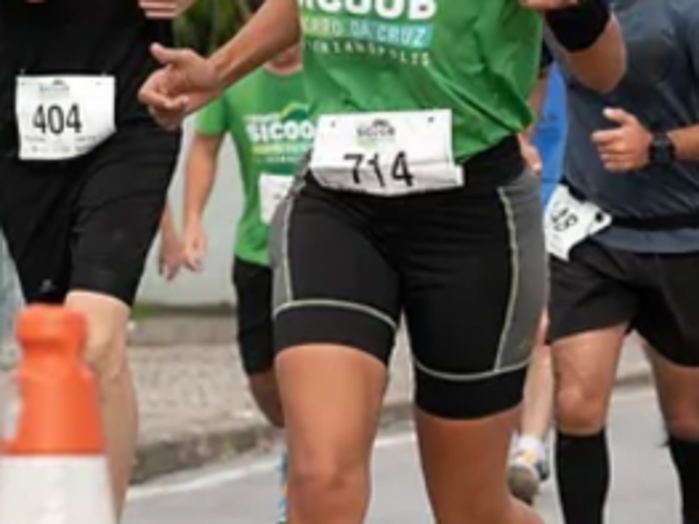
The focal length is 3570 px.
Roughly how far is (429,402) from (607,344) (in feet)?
9.69

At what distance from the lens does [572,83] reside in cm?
979

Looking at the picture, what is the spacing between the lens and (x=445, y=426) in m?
6.72

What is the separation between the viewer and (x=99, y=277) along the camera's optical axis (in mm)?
8665

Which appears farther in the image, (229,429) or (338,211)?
(229,429)

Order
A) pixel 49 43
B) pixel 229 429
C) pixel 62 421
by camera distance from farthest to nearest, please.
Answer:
pixel 229 429 > pixel 49 43 > pixel 62 421

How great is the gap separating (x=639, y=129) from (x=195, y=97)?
5.10ft

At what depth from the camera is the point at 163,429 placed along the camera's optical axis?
16487mm

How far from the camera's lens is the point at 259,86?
12.3m

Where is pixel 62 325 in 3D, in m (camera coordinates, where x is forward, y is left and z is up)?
(5.21, 0.42, -0.09)

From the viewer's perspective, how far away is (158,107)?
7122 millimetres

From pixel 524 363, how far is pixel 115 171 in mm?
2206

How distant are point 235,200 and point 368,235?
843 inches

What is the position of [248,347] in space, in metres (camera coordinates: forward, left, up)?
(12.26, 0.35, -0.29)

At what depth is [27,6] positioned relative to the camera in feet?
28.8

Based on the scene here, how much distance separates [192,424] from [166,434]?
645 millimetres

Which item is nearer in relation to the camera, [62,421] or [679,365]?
[62,421]

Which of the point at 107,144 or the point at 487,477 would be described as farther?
the point at 107,144

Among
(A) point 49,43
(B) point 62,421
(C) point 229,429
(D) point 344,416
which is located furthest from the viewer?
(C) point 229,429

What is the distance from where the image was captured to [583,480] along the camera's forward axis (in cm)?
951

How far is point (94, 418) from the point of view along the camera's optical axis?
530cm

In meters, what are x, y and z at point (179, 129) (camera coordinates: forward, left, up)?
(8.35, 0.40, 0.31)

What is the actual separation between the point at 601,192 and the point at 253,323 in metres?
2.88
